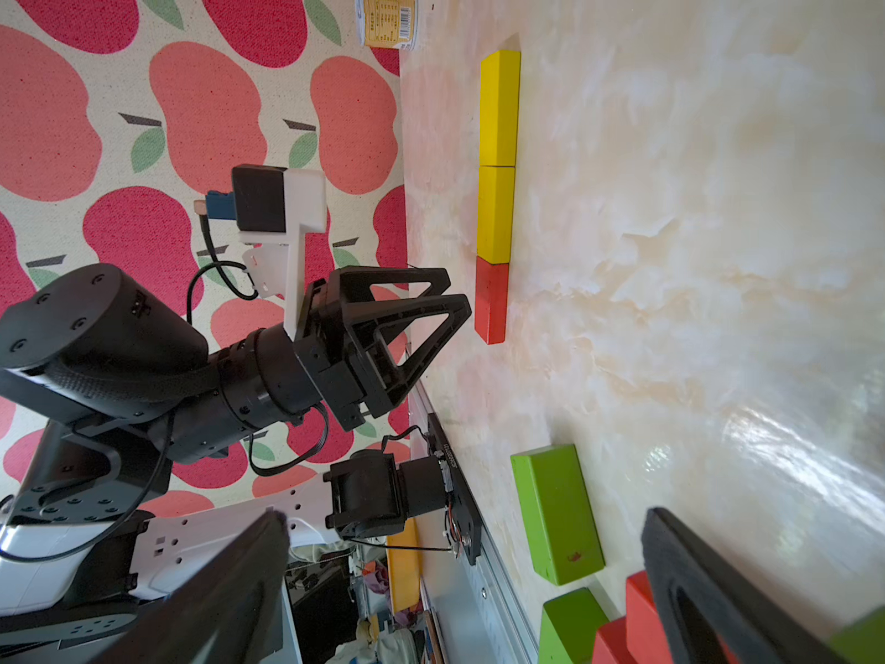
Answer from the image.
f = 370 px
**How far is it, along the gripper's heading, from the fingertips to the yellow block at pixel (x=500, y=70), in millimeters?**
198 mm

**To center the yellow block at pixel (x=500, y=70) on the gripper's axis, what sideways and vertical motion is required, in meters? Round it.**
Right by 0.02 m; up by 0.11 m

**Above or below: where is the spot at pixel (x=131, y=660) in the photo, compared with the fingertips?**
Below

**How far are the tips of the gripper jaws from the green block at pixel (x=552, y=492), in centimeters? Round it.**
12 cm

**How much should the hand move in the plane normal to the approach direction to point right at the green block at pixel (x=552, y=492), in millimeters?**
Right by 48 mm; down by 79 mm

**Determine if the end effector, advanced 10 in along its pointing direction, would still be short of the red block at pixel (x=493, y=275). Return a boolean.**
False

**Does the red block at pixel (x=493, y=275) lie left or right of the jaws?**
Right

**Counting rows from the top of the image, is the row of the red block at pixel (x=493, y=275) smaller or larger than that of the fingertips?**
Smaller

